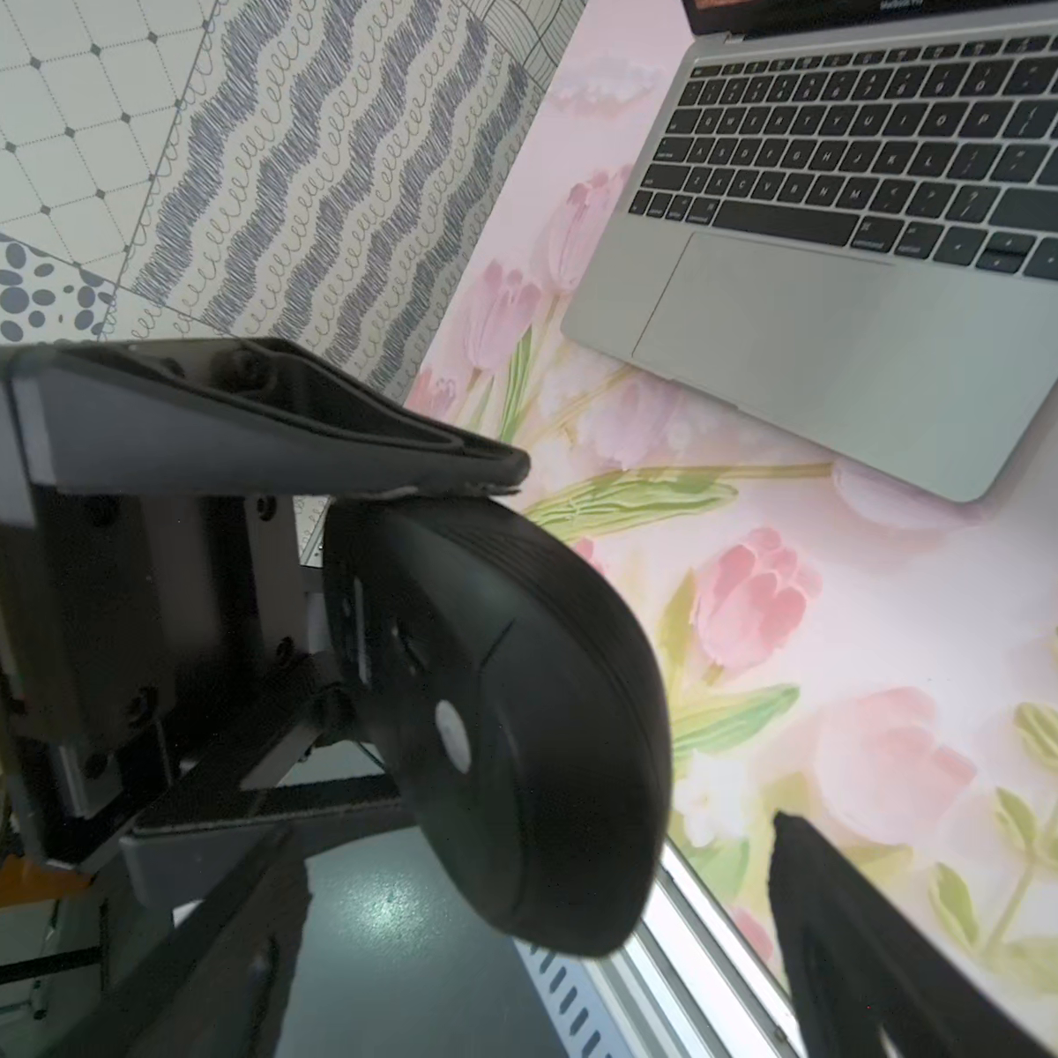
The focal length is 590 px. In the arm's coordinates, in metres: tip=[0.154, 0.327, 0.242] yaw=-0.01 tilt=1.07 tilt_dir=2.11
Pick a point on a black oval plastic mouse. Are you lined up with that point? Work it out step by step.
Black oval plastic mouse: pixel (521, 733)
Going straight down, the gripper lands at: (913, 805)
Error right in the image ≈ 0.016 m (as if seen from straight overhead; perspective puts the point's pixel left of the landing spot)
Error up in the image ≈ 0.015 m
Image right, in the arm's axes = (cos(yaw), sin(yaw)) = (cos(-0.01), sin(-0.01)) = (1.000, -0.010)
Image up, in the arm's axes = (-sin(yaw), cos(yaw)) = (0.010, 1.000)
Move = error right × image right + error up × image up = 0.016 × (1.000, -0.010) + 0.015 × (0.010, 1.000) = (0.016, 0.015) m
New position = tip + move = (0.154, 0.327) + (0.016, 0.015) = (0.170, 0.342) m
Distance to move = √(0.016² + 0.015²) = 0.022 m
Lined up (within 0.02 m)? 0.022 ≥ 0.02, so no
